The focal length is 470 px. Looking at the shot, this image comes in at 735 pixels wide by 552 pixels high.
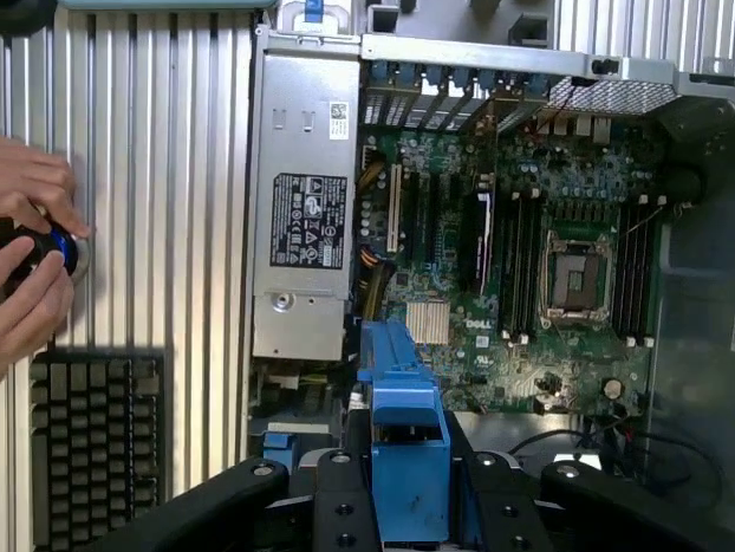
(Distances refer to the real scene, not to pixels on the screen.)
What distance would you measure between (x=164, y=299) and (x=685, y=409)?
0.54m

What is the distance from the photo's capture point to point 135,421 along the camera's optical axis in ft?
1.52

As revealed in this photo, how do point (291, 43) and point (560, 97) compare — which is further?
point (560, 97)

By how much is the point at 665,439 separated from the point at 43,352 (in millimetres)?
628

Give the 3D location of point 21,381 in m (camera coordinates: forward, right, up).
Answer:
(0.485, -0.366, -0.112)

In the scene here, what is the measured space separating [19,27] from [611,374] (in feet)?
2.33

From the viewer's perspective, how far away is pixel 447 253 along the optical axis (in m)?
0.48

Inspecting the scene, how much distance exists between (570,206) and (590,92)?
0.14m

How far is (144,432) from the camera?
458 mm

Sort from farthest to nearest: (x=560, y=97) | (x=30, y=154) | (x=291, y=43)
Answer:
1. (x=30, y=154)
2. (x=560, y=97)
3. (x=291, y=43)

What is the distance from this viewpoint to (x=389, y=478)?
116 mm

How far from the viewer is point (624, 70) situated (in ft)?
1.07

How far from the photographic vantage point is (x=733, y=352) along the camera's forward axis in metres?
0.39

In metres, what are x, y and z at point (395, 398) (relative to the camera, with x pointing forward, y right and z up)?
(0.127, 0.008, -0.034)

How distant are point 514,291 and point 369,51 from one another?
0.27 m

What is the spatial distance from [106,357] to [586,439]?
0.52 m

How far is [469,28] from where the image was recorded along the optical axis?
48.3cm

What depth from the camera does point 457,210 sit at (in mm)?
481

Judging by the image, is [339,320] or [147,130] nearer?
[339,320]

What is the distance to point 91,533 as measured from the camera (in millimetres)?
470

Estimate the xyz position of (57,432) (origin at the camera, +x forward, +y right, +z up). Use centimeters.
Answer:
(45.5, -30.9, -15.5)

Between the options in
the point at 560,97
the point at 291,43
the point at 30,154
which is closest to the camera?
the point at 291,43
